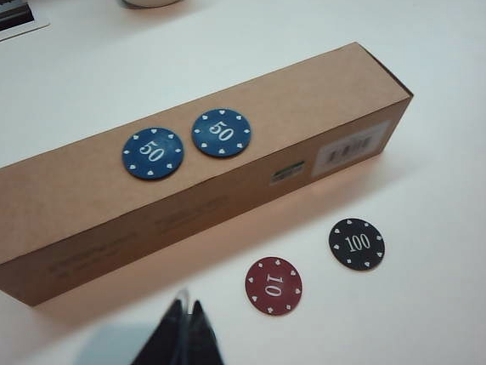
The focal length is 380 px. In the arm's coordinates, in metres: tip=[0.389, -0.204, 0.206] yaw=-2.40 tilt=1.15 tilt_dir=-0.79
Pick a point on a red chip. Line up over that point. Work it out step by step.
Red chip: pixel (273, 283)
Spot straight below the gripper: below the image
Gap right in the image ≈ 0.032 m
Gap up in the image ≈ 0.067 m
Image right, in the arm's axes = (cos(yaw), sin(yaw)) = (cos(-2.40), sin(-2.40)) = (-0.737, -0.675)
Image up, in the arm's axes = (-sin(yaw), cos(yaw)) = (0.675, -0.737)
Move = gap right × image right + gap up × image up = 0.032 × (-0.737, -0.675) + 0.067 × (0.675, -0.737) = (0.022, -0.071) m
New position = tip + move = (0.389, -0.204) + (0.022, -0.071) = (0.411, -0.275) m
Distance to move = √(0.022² + (-0.071)²) = 0.074 m
Lined up already (within 0.02 m)? 0.074 ≥ 0.02, so no
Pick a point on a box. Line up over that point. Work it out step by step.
Box: pixel (59, 218)
Spot straight below the gripper: below the image
Gap right in the image ≈ -0.091 m
Gap up in the image ≈ 0.078 m
Image right, in the arm's axes = (cos(yaw), sin(yaw)) = (cos(-2.40), sin(-2.40)) = (-0.737, -0.675)
Image up, in the arm's axes = (-sin(yaw), cos(yaw)) = (0.675, -0.737)
Move = gap right × image right + gap up × image up = -0.091 × (-0.737, -0.675) + 0.078 × (0.675, -0.737) = (0.120, 0.004) m
New position = tip + move = (0.389, -0.204) + (0.120, 0.004) = (0.509, -0.200) m
Distance to move = √(0.120² + 0.004²) = 0.120 m
Lined up already (within 0.02 m)? 0.120 ≥ 0.02, so no
